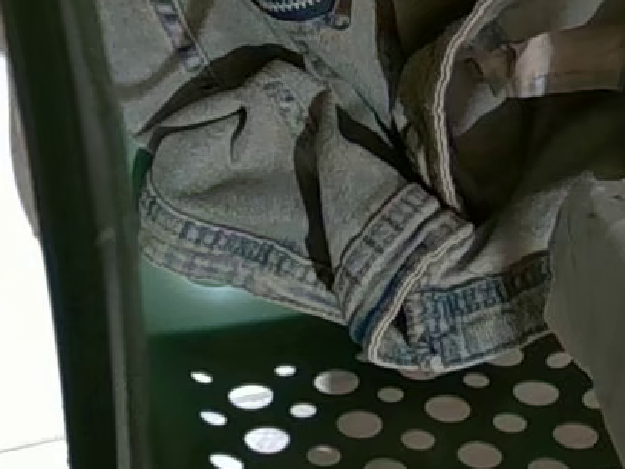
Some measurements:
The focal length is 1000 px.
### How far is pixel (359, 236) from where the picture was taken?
Roughly 35.6 cm from the viewpoint.

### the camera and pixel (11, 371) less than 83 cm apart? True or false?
true

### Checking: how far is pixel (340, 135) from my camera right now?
I'd say 36.9 cm.

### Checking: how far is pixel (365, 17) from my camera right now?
It's 36.9 cm away.

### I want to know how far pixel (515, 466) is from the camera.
It's roughly 35.6 cm from the lens.

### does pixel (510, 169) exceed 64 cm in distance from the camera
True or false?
false

